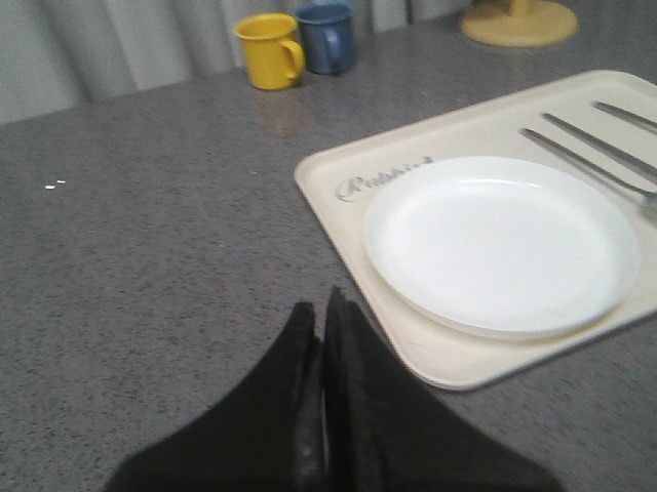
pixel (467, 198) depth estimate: 0.420m.
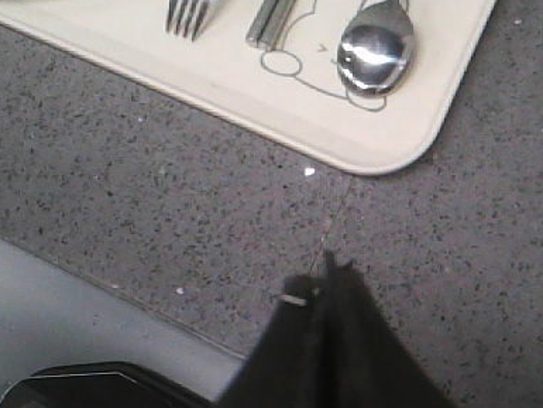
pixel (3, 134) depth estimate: 0.347m.
